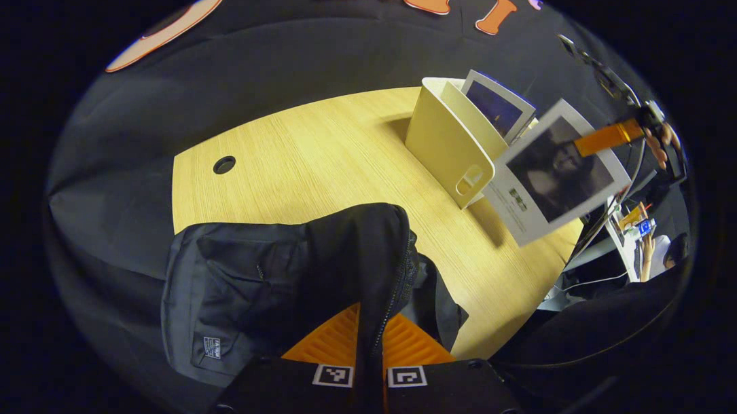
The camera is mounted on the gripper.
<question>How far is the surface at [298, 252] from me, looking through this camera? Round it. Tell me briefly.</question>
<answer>About 11 inches from the camera.</answer>
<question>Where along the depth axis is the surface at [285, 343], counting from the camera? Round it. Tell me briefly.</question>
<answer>Roughly 9 inches.</answer>
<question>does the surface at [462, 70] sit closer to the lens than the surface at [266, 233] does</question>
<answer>No.</answer>
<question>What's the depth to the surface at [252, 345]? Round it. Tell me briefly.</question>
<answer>Approximately 8 inches.</answer>
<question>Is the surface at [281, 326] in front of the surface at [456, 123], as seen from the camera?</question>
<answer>Yes.</answer>
